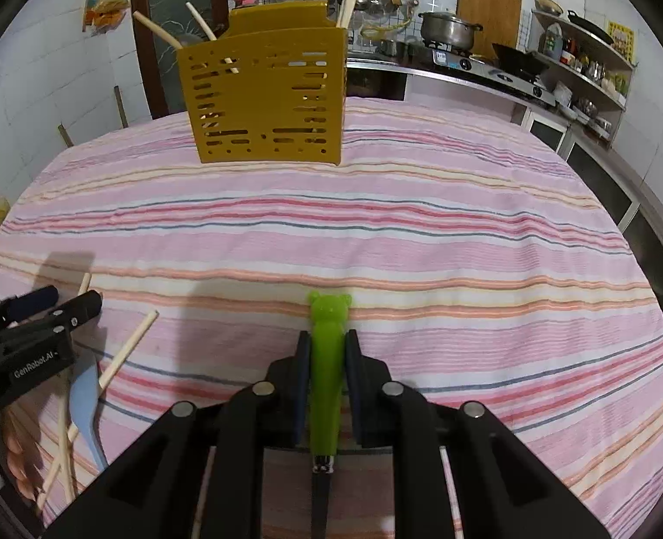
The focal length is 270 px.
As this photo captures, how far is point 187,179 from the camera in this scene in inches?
8.69

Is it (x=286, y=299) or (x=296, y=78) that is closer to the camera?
(x=286, y=299)

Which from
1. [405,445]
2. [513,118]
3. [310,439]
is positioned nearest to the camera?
[405,445]

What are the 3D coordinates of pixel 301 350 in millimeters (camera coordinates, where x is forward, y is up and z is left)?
(100, -31, 12)

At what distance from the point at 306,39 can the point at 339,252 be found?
0.171 metres

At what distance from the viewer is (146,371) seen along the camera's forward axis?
11.3 centimetres

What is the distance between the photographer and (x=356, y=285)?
15.1 cm

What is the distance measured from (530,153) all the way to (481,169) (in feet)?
0.511

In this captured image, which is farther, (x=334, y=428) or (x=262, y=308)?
(x=262, y=308)

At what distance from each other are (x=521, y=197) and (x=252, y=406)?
27.9 centimetres

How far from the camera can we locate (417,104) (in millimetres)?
350

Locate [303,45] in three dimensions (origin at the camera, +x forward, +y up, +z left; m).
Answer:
(0.155, 0.176, 0.021)

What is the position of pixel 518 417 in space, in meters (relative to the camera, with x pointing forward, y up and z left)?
(0.099, -0.078, -0.100)

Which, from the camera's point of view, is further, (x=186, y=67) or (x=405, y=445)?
(x=186, y=67)

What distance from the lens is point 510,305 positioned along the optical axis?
13.9 centimetres

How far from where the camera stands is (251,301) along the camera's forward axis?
0.472 ft

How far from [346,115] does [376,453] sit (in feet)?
1.146

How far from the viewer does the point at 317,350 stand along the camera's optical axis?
0.357 feet

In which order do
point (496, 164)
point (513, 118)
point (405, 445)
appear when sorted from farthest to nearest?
point (513, 118)
point (496, 164)
point (405, 445)

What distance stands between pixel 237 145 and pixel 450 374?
10.16 inches

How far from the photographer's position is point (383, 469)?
0.298 ft

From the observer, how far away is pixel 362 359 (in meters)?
0.096

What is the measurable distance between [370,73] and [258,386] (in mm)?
1090
